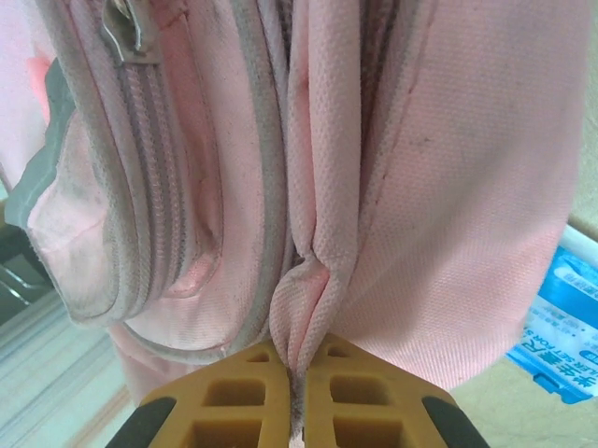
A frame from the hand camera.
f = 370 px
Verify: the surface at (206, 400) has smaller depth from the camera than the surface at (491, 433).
Yes
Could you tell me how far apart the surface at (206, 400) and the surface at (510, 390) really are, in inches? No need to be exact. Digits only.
9
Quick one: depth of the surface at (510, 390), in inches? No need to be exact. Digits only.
9
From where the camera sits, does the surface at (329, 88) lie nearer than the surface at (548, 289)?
Yes
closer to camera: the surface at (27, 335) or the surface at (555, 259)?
surface at (555, 259)
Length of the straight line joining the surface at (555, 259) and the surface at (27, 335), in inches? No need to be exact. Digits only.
33
